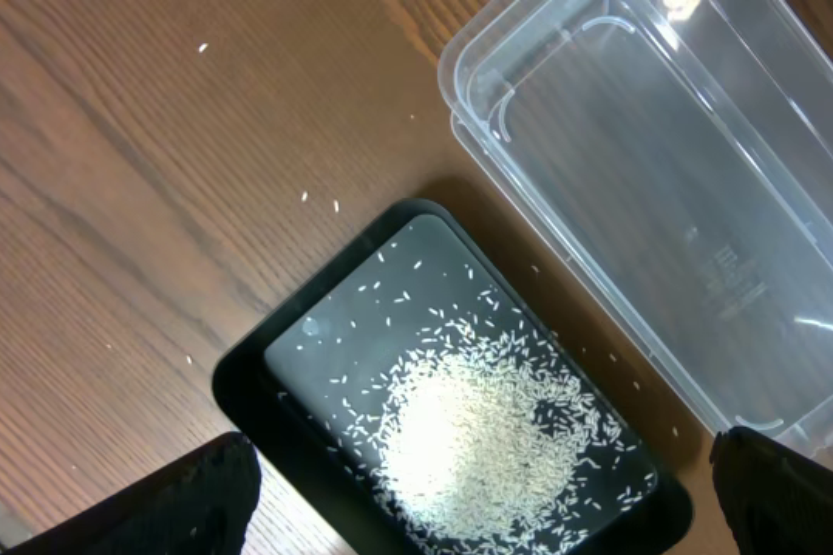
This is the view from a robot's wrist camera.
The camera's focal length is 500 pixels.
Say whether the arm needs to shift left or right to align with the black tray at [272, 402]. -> Left.
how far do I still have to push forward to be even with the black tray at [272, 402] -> Approx. 0.201 m.
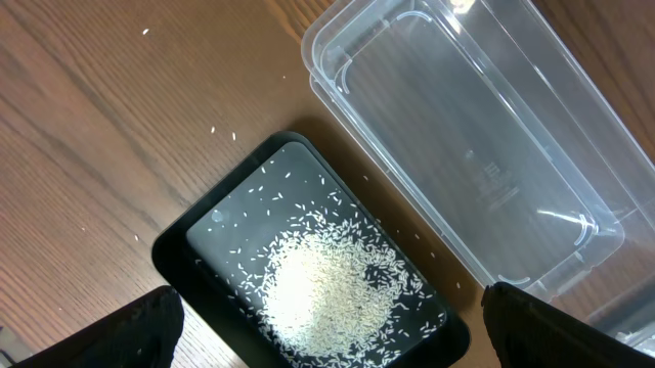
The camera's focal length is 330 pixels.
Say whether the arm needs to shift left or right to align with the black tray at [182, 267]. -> Left.
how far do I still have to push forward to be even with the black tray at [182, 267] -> Approx. 0.196 m.
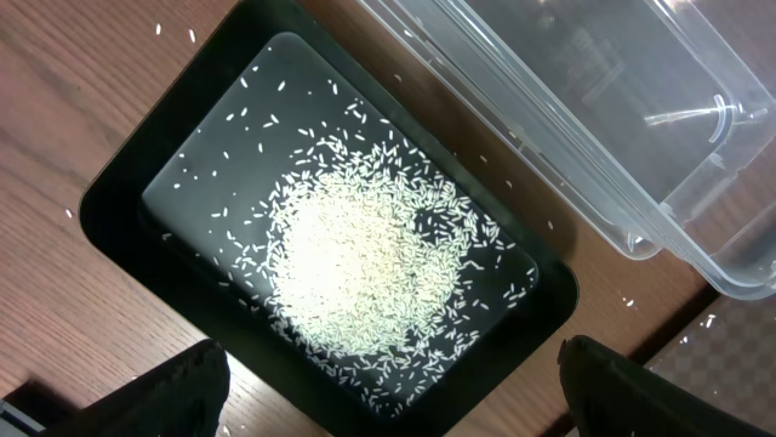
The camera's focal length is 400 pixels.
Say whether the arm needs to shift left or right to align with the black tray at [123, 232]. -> Left.
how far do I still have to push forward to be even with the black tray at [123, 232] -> Approx. 0.157 m.
